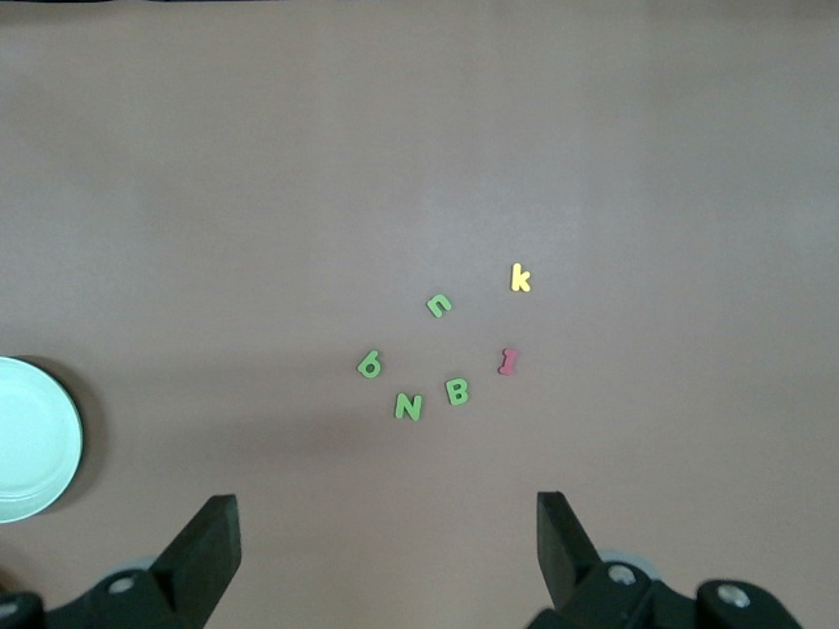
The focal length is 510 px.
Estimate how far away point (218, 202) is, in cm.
61.1
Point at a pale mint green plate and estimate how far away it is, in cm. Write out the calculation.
Position in the image: (39, 416)
Edges: (41, 370), (41, 510)
Size in pixels = 510 - 370 = 140 px
Physical size ≈ 16.8 cm
Distance = focal length × physical size / size in pixels = 510 × 16.8 / 140 = 61.2 cm
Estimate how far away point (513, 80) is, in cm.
61.7
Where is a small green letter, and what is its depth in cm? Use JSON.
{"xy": [369, 367], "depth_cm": 62.4}
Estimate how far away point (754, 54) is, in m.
0.626
